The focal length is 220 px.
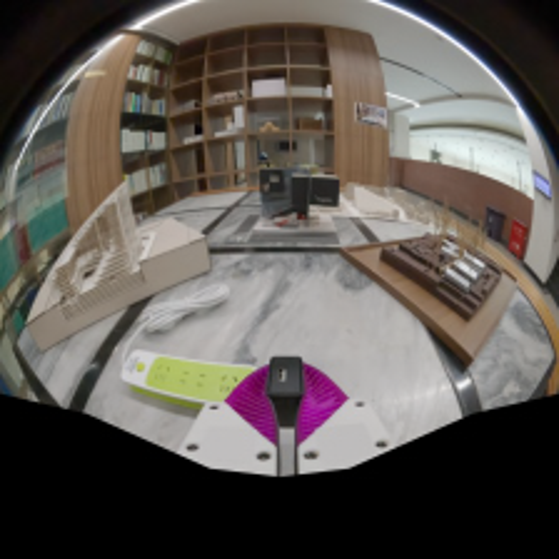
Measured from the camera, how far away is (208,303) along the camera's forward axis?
1.259 feet

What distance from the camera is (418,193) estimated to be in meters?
5.371

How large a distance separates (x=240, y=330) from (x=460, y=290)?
46.4 cm

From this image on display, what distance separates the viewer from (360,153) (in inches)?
90.39

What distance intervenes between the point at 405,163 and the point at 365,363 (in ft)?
24.967

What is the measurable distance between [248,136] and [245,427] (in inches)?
117.48

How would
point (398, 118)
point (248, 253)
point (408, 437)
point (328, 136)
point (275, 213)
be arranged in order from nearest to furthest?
point (408, 437), point (248, 253), point (275, 213), point (328, 136), point (398, 118)

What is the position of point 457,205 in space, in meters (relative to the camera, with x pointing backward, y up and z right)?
(-4.044, 1.951, 4.744)

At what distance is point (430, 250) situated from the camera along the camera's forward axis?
0.504m

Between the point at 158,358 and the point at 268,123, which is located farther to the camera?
the point at 268,123

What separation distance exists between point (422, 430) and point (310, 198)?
685 mm

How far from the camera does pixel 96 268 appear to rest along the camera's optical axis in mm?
383

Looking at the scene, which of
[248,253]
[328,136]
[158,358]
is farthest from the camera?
[328,136]

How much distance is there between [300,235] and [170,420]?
628 mm

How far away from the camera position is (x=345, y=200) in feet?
3.981

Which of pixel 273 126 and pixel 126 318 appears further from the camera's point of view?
pixel 273 126

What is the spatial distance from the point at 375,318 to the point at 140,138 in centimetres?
279.5

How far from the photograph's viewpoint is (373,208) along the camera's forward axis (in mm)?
1006

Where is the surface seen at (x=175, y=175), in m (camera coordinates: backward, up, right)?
(-2.682, 1.515, -1.528)

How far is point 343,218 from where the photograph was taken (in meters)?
0.905

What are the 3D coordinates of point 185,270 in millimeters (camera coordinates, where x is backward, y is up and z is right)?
(-479, 19, -220)

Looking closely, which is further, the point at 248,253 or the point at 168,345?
the point at 248,253

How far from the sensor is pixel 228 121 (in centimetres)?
271.9
